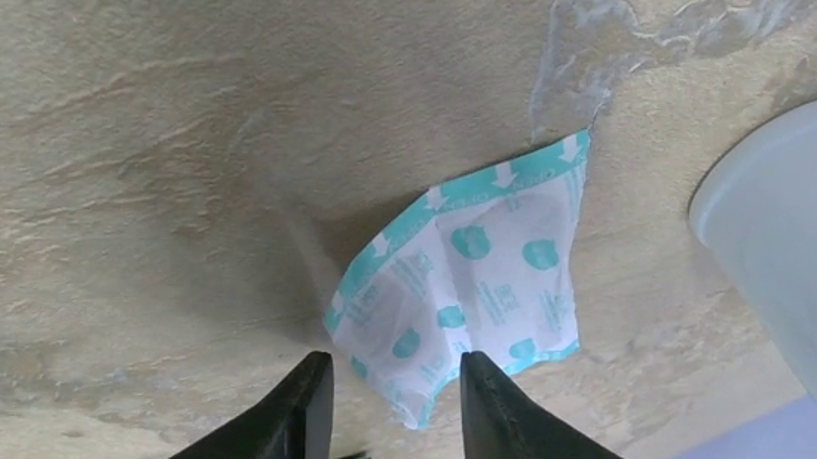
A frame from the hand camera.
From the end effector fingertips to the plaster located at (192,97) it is three inches.
